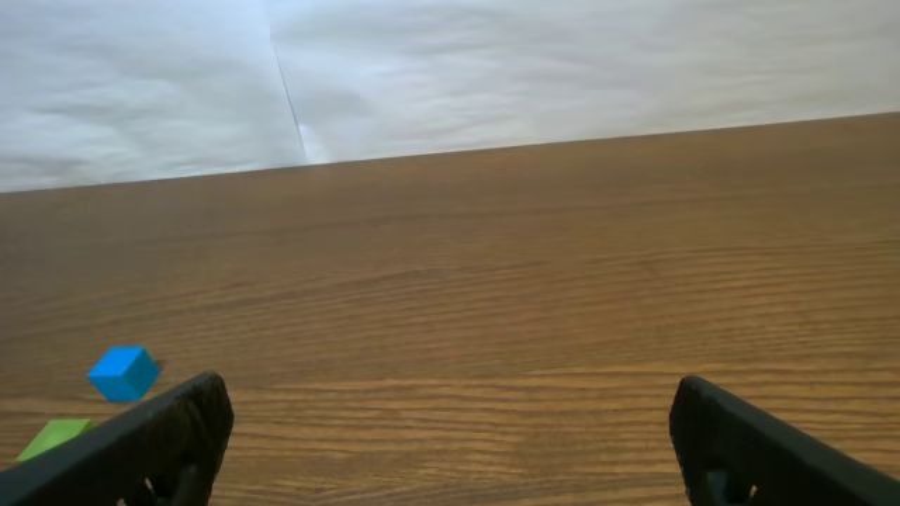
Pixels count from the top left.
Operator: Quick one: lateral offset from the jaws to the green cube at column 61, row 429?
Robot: Left by 9.2 inches
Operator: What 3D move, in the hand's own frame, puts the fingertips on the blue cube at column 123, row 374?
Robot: Left by 8.9 inches, down by 5.7 inches and forward by 6.3 inches
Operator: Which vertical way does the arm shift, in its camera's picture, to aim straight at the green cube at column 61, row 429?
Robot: Down
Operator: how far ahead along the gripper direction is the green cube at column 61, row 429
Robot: 4.5 inches
